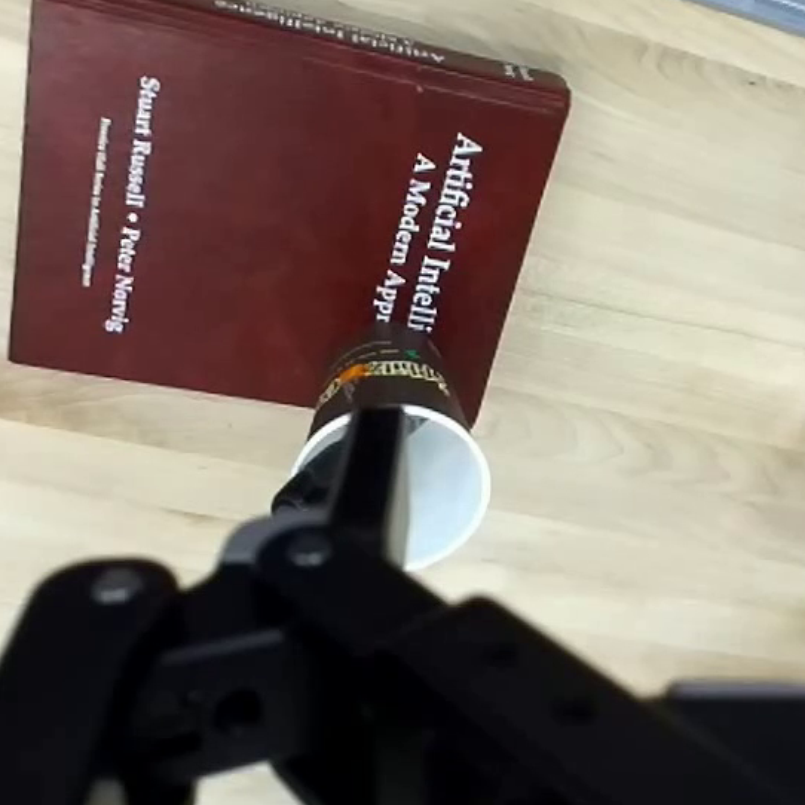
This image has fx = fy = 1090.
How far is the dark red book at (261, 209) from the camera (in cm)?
51.1
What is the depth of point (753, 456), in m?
0.676
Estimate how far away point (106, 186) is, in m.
0.509
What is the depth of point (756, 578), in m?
0.724
